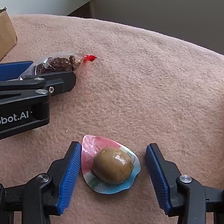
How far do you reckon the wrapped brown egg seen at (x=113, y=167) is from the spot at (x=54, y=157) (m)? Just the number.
0.050
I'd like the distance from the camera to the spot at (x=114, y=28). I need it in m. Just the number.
0.216
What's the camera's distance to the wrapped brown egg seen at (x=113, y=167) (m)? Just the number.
0.106
